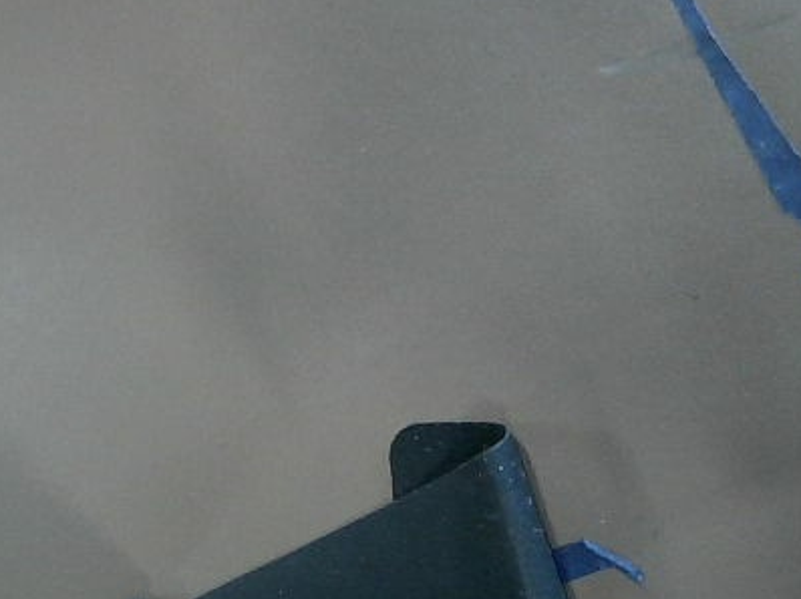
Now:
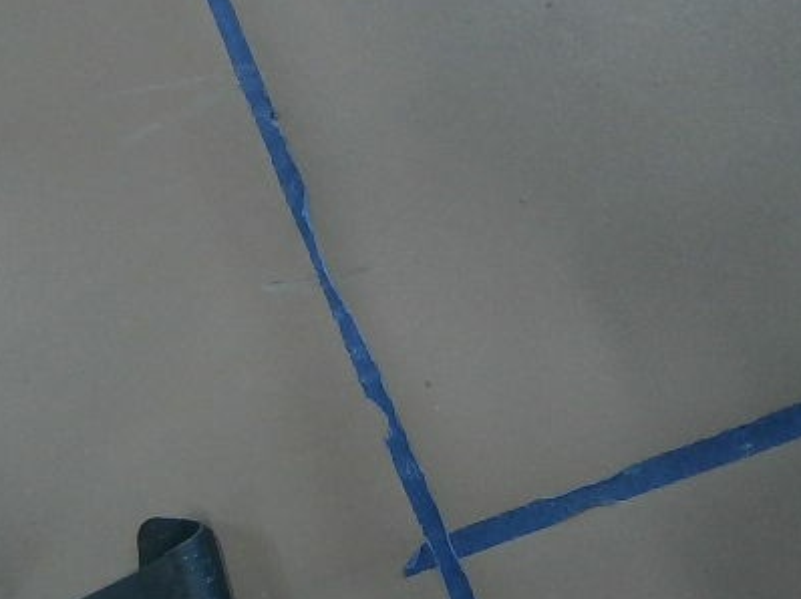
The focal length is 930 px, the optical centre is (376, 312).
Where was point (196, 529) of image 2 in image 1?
[488, 434]
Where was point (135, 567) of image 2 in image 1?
[388, 497]
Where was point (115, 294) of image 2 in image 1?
[349, 112]
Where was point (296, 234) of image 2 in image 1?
out of view
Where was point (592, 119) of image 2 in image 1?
out of view
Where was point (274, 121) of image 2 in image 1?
out of view
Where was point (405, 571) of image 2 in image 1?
out of view
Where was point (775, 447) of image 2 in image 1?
out of view
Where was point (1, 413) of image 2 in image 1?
[170, 299]
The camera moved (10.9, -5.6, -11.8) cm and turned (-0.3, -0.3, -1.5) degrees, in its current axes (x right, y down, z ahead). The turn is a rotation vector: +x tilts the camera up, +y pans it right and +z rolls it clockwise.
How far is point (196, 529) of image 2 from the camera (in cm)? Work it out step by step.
Match in image 1: (488, 434)
Lens distortion: small
With the camera's turn undone = (488, 434) rotated by (0.3, 0.3, 1.5) degrees = (490, 432)
Shift in x = 490 - 196 = 294 px
Pixels from centre = 490 - 376 = 114 px
Depth = (focal length * move right - pixels from centre * move ahead) / shift = (930 * 10.9 - 114 * (-11.8)) / 294 = (10137 - (-1345.2)) / 294 = 11482.2 / 294 = 39.1 cm
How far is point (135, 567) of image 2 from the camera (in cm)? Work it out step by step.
Match in image 1: (388, 497)
Lens distortion: small
With the camera's turn undone = (388, 497) rotated by (0.3, 0.3, 1.5) degrees = (388, 492)
Shift in x = 388 - 135 = 253 px
Pixels from centre = 388 - 376 = 12 px
Depth = (focal length * move right - pixels from centre * move ahead) / shift = (930 * 10.9 - 12 * (-11.8)) / 253 = (10137 - (-141.6)) / 253 = 10278.6 / 253 = 40.6 cm
